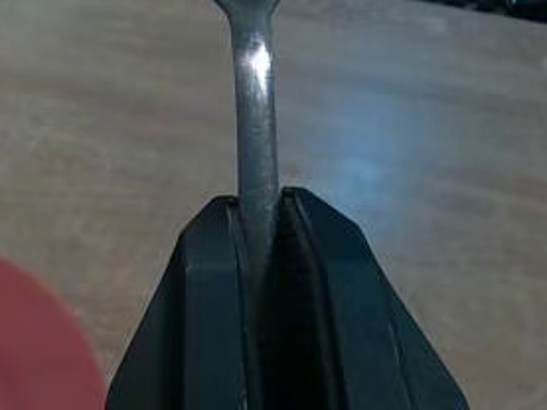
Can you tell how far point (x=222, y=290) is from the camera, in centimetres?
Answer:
8.2 centimetres
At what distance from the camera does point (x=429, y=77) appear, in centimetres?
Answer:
52.6 centimetres
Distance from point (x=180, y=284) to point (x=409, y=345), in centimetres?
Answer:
2.4 centimetres
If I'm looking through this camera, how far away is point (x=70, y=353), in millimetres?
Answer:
288 millimetres
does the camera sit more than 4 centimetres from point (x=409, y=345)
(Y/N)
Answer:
Y
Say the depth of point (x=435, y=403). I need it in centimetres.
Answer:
7.5 centimetres
